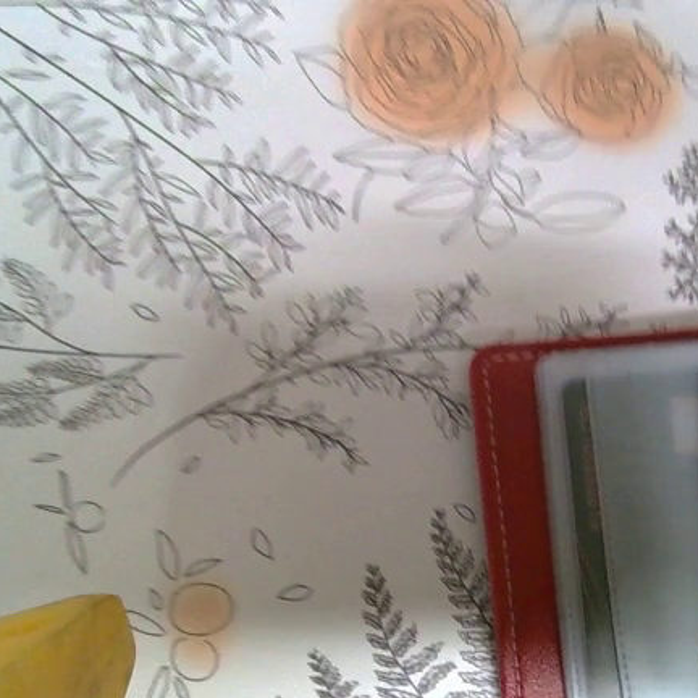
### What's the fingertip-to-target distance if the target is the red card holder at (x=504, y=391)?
It's 55 millimeters.

